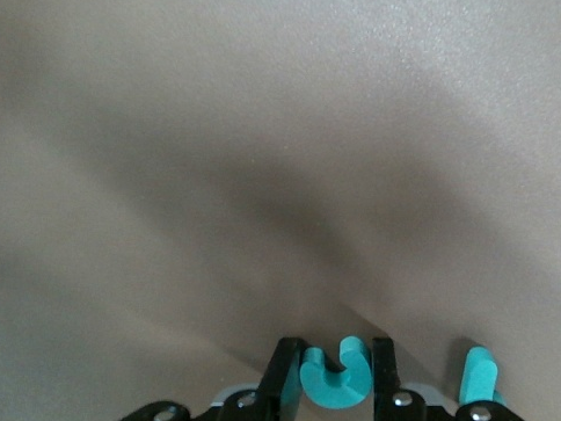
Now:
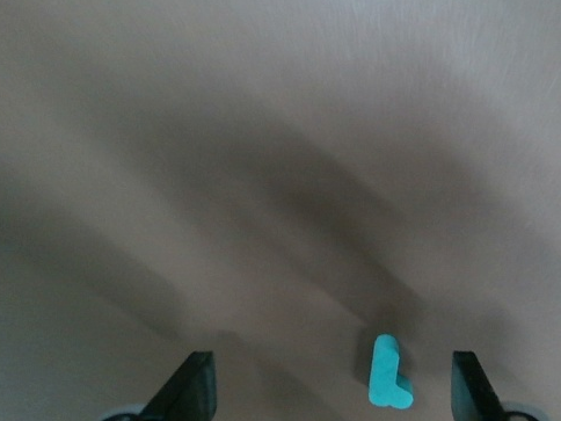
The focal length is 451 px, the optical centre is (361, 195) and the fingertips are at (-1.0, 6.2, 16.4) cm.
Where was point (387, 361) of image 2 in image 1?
[485, 375]
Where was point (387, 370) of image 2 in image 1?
[484, 385]
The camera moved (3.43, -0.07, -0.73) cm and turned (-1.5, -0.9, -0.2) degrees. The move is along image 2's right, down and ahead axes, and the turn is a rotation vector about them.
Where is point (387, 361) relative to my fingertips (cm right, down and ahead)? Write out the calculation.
Same point in image 1: (485, 375)
Lens distortion: small
With the camera's turn undone = (485, 375) rotated by (1.5, 0.9, 0.2) degrees = (491, 363)
Disparity in x = 491 - 387 = 104 px
Pixels from centre = 491 - 361 = 130 px
Depth = (focal length × move right - pixels from centre × move ahead) / disparity = (451 × 3.43 - 130 × (-0.73)) / 104 = (1546.93 - (-94.9)) / 104 = 1641.83 / 104 = 15.8 cm
Right of the camera = (x - centre x) × depth / focal length = (387 - 361) × 15.8 / 451 = 0.9 cm
Down from the camera = (y - centre y) × depth / focal length = (361 - 195) × 15.8 / 451 = 5.8 cm
From the fingertips = (right, down, depth) - fingertips = (0.9, 5.8, 15.8) - (-1.0, 6.2, 16.4) = (1.9, -0.4, -0.6) cm
Between the fingers? yes
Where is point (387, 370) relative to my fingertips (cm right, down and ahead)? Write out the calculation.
Same point in image 1: (484, 385)
Lens distortion: small
With the camera's turn undone = (484, 385) rotated by (1.5, 0.9, 0.2) degrees = (490, 372)
Disparity in x = 490 - 387 = 103 px
Pixels from centre = 490 - 361 = 129 px
Depth = (focal length × move right - pixels from centre × move ahead) / disparity = (451 × 3.43 - 129 × (-0.73)) / 103 = (1546.93 - (-94.17)) / 103 = 1641.1 / 103 = 15.9 cm
Right of the camera = (x - centre x) × depth / focal length = (387 - 361) × 15.9 / 451 = 0.9 cm
Down from the camera = (y - centre y) × depth / focal length = (370 - 195) × 15.9 / 451 = 6.2 cm
From the fingertips = (right, down, depth) - fingertips = (0.9, 6.2, 15.9) - (-1.0, 6.2, 16.4) = (1.9, 0.0, -0.5) cm
Between the fingers? yes
